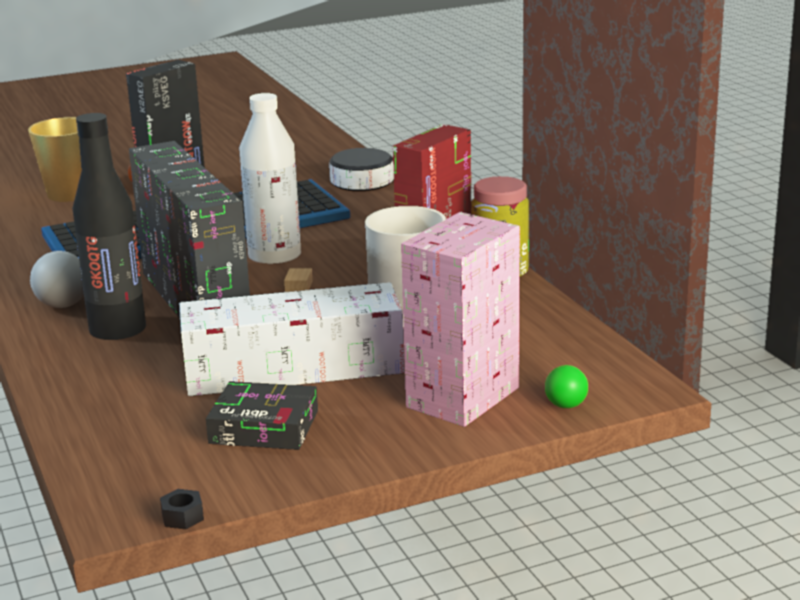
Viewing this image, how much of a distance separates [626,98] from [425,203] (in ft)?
4.885

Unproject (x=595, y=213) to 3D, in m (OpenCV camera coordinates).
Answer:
(0.434, -0.192, 3.109)

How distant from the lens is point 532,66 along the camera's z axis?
3253 mm

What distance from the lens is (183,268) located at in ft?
4.718

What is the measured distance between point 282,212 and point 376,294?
0.278 m

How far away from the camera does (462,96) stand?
5.086 meters

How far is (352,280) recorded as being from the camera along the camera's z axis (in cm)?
157.9

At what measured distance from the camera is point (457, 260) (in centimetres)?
120.3

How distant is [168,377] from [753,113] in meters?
3.771

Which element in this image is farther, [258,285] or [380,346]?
[258,285]

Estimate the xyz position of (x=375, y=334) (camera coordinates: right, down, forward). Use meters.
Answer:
(-0.024, 0.033, 1.345)

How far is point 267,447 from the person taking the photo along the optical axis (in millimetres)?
1244

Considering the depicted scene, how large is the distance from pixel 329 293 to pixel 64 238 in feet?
1.481

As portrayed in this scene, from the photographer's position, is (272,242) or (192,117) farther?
(192,117)

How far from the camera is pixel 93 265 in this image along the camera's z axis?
56.04 inches

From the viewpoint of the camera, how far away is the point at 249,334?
4.340 feet
